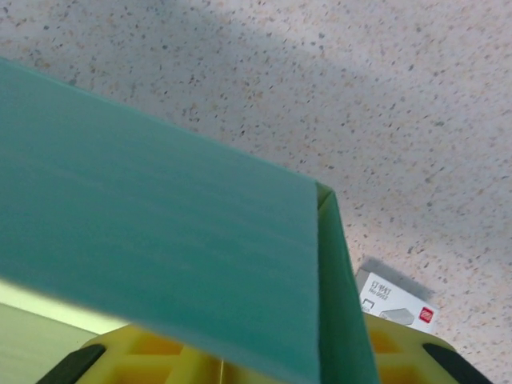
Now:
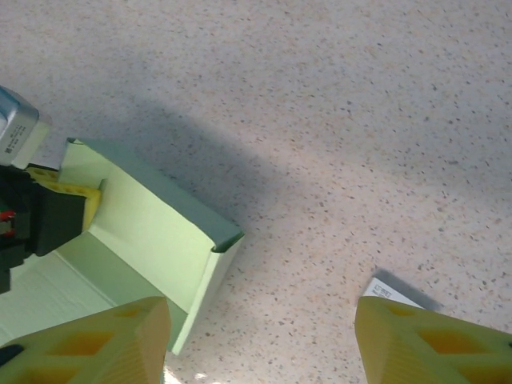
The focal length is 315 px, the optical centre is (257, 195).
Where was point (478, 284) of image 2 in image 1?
[464, 263]
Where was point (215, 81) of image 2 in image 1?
out of view
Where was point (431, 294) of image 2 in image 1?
[422, 281]
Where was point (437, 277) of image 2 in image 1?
[427, 260]
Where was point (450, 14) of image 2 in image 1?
out of view
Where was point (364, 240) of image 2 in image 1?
[348, 223]
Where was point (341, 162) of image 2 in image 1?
[315, 118]
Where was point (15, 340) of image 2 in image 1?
on the gripper
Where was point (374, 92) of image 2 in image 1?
[351, 26]
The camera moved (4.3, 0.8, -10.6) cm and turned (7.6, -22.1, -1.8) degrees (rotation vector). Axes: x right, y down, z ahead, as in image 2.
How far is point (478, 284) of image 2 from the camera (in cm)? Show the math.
In image 1: (464, 263)
Lens distortion: small
Corrected for the turn = (464, 263) rotated by (-7.6, 22.1, 1.8) degrees = (732, 367)
Disparity in x = 732 − 478 = 254 px
Pixels from centre = 732 − 257 = 475 px
Depth = (focal length × move right − pixels from centre × move ahead) / disparity = (315 × 4.3 − 475 × (-10.6)) / 254 = (1354.5 − (-5035)) / 254 = 6389.5 / 254 = 25.2 cm
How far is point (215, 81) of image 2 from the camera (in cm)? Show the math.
In image 1: out of view, so can't triangulate
Depth by eye ≈ 35.3 cm
